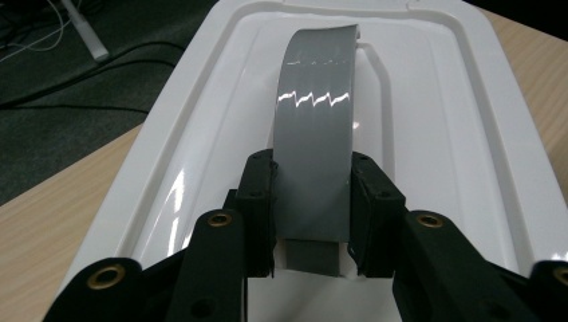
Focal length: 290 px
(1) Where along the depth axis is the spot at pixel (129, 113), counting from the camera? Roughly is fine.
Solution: It's 120 centimetres away.
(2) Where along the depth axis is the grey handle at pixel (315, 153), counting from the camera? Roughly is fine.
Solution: It's 10 centimetres away.
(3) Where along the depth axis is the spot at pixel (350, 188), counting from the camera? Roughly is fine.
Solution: It's 10 centimetres away.
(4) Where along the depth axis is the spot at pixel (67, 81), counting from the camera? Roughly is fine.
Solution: It's 131 centimetres away.
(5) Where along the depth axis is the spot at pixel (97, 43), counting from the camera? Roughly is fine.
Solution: It's 140 centimetres away.
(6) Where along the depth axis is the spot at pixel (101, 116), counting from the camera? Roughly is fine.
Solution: It's 119 centimetres away.
